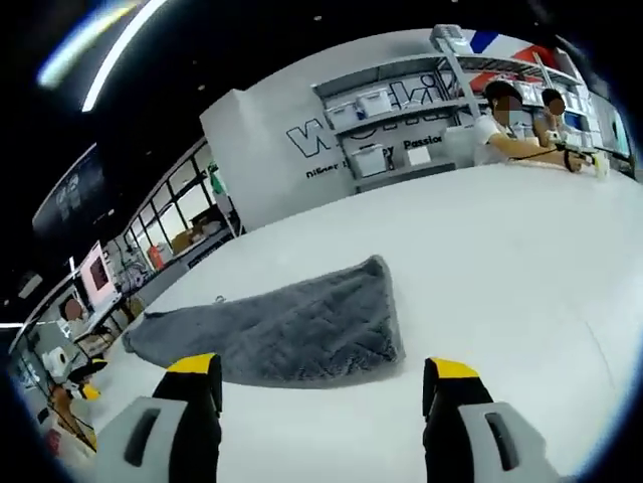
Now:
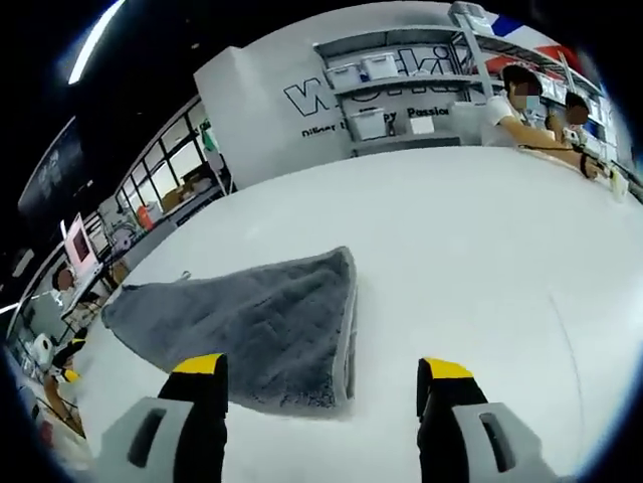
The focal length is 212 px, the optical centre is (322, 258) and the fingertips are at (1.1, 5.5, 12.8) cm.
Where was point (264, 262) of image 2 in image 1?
[304, 278]
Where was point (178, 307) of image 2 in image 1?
[219, 323]
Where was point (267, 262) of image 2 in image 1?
[307, 278]
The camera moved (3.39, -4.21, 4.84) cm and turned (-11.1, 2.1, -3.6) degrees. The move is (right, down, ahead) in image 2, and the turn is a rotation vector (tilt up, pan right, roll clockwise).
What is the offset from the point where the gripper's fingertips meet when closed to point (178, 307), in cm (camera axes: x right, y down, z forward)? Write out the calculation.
Match in image 1: (219, 323)
Lens distortion: too large to triangulate
Depth by eye ~ 24.4 cm
Right of the camera ~ -20.5 cm
Down from the camera ~ 6.9 cm
From the fingertips = (right, down, depth) - fingertips = (-20.5, 6.9, 24.4) - (1.1, 5.5, 12.8) = (-21.6, 1.4, 11.6) cm
Is that point where the fingertips would close? no
